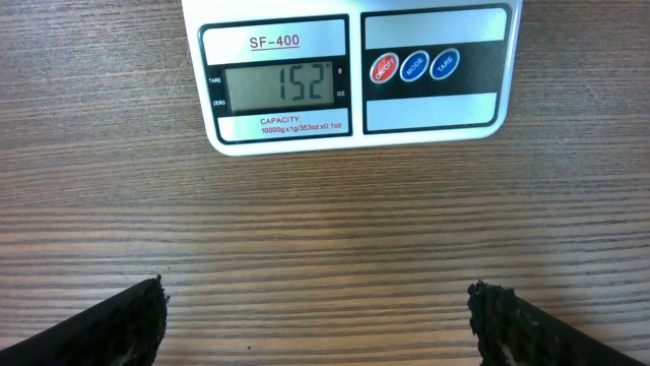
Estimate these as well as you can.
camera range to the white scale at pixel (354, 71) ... 15.5 cm.
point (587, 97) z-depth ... 17.9 cm.
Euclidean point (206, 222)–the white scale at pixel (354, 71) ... 12.1 cm.
